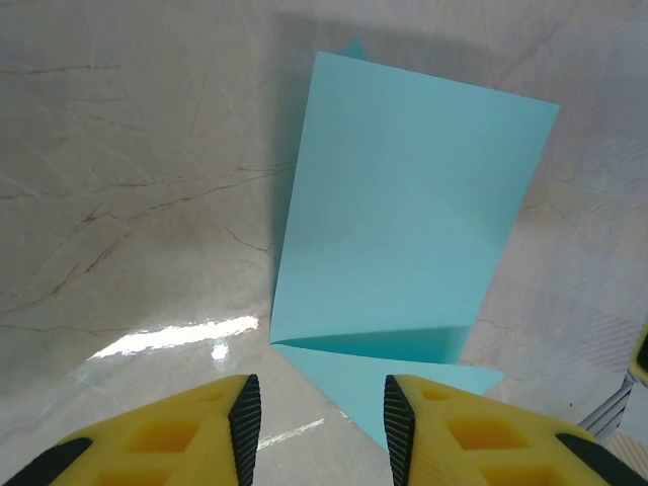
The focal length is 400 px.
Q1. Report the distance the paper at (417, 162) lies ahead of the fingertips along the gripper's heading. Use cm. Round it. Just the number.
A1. 6

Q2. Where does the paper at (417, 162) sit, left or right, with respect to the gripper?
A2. right

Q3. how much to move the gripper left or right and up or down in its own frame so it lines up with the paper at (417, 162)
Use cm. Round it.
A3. right 3, then up 4

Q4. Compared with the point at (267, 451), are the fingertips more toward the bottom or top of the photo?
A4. top

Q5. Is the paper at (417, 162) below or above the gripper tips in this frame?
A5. above

